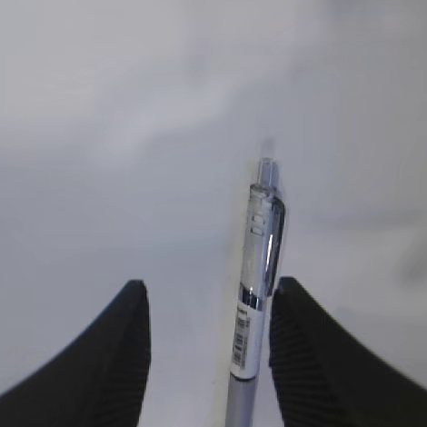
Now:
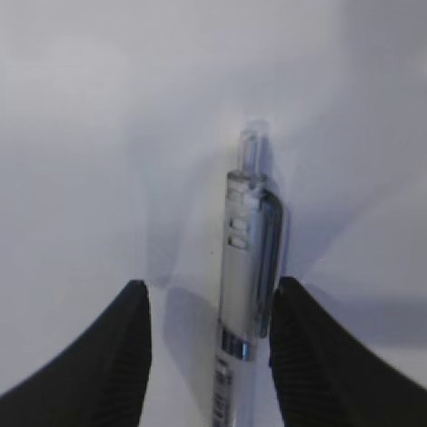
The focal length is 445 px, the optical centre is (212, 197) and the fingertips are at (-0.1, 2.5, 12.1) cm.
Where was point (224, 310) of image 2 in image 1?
[244, 275]
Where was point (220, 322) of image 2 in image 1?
[241, 284]
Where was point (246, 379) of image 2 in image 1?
[257, 323]
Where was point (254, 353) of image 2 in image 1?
[263, 306]
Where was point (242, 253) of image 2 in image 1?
[259, 238]
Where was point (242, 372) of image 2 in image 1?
[255, 317]
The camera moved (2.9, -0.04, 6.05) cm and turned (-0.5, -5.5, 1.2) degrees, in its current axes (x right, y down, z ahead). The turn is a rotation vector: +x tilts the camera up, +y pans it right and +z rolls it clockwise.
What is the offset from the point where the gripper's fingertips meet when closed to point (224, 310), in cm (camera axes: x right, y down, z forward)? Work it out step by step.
In image 1: (244, 275)
Lens distortion: small
With the camera's turn undone = (244, 275) rotated by (0.5, 5.5, -1.2) degrees = (289, 271)
Parallax in x = 289 - 224 = 65 px
Pixels from centre = 289 - 212 = 77 px
Depth = (focal length * move right - pixels from centre * move ahead) / parallax = (445 * 2.9 - 77 * 6.05) / 65 = (1290.5 - 465.85) / 65 = 824.65 / 65 = 12.7 cm
Right of the camera = (x - centre x) * depth / focal length = (224 - 212) * 12.7 / 445 = 0.3 cm
Down from the camera = (y - centre y) * depth / focal length = (310 - 197) * 12.7 / 445 = 3.2 cm
From the fingertips = (right, down, depth) - fingertips = (0.3, 3.2, 12.7) - (-0.1, 2.5, 12.1) = (0.4, 0.7, 0.6) cm
Between the fingers? yes
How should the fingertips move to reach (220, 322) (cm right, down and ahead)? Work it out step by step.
In image 1: (241, 284)
Lens distortion: small
With the camera's turn undone = (241, 284) rotated by (0.5, 5.5, -1.2) degrees = (286, 280)
Parallax in x = 286 - 220 = 66 px
Pixels from centre = 286 - 212 = 74 px
Depth = (focal length * move right - pixels from centre * move ahead) / parallax = (445 * 2.9 - 74 * 6.05) / 66 = (1290.5 - 447.7) / 66 = 842.8 / 66 = 12.8 cm
Right of the camera = (x - centre x) * depth / focal length = (220 - 212) * 12.8 / 445 = 0.2 cm
Down from the camera = (y - centre y) * depth / focal length = (322 - 197) * 12.8 / 445 = 3.6 cm
From the fingertips = (right, down, depth) - fingertips = (0.2, 3.6, 12.8) - (-0.1, 2.5, 12.1) = (0.3, 1.1, 0.7) cm
Between the fingers? maybe
